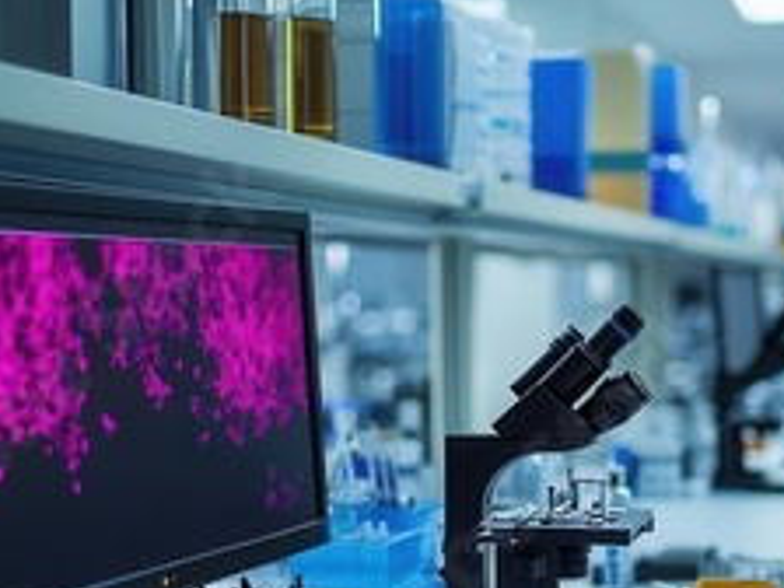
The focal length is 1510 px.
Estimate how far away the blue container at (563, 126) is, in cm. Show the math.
Edges: (560, 54), (560, 194)
Actual span ≈ 25.5 cm
Span in pixels = 194 - 54 = 140 px
Distance = focal length × actual span / span in pixels = 1510 × 25.5 / 140 = 275.0 cm
